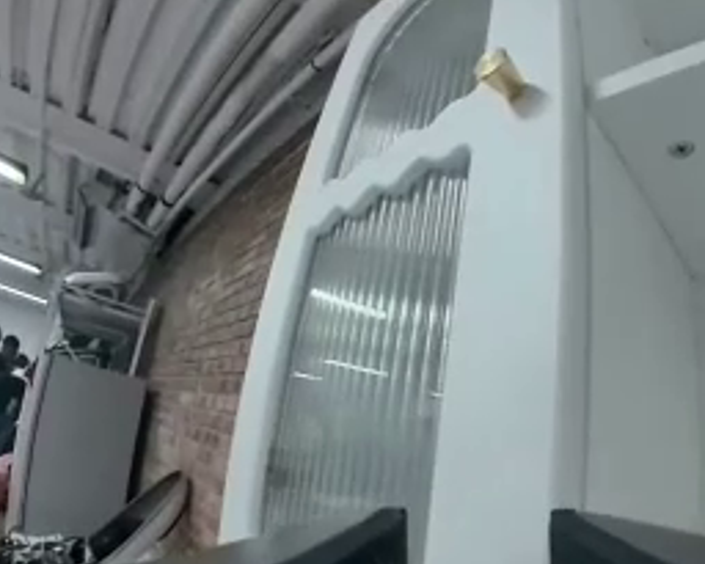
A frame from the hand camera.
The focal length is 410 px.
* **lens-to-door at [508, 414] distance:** 12.9 cm
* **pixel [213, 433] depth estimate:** 131.9 cm
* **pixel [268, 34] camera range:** 167.8 cm
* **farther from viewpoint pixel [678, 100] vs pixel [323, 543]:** pixel [678, 100]
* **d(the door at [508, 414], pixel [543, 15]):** 21.7 cm
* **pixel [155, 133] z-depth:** 265.5 cm
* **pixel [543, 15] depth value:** 19.8 cm
